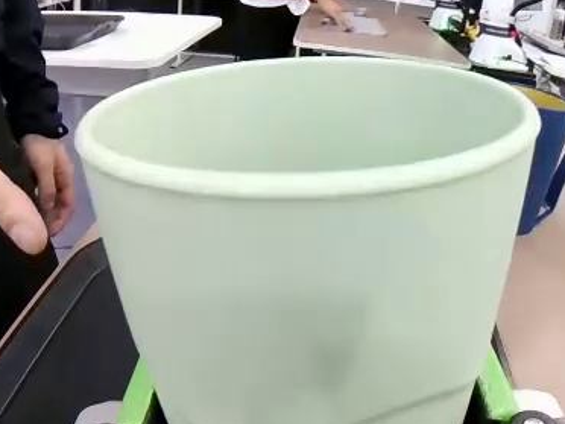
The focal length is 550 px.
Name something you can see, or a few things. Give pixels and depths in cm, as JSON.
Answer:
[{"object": "mint tumbler", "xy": [310, 280], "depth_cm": 7.0}]

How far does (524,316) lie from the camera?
0.329 m

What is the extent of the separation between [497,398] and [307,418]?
0.048 metres

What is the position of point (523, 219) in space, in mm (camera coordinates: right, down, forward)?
(197, 7, 422)

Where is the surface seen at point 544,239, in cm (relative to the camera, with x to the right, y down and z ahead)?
(22.1, 2.4, 42.9)

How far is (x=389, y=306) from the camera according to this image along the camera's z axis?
2.89 inches

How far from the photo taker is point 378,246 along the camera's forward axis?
68 mm

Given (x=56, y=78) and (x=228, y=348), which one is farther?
(x=56, y=78)

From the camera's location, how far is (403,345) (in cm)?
7.9

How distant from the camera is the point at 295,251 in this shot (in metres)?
0.067

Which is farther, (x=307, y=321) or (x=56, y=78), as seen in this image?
(x=56, y=78)

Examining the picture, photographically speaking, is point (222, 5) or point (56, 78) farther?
point (222, 5)

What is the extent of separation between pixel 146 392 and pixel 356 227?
0.075 meters

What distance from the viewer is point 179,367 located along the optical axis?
87 mm

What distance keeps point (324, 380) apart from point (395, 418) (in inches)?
0.71

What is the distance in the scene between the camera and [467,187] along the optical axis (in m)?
0.068

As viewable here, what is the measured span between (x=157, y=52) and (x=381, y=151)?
90.4 cm

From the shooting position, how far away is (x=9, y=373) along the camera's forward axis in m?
0.246
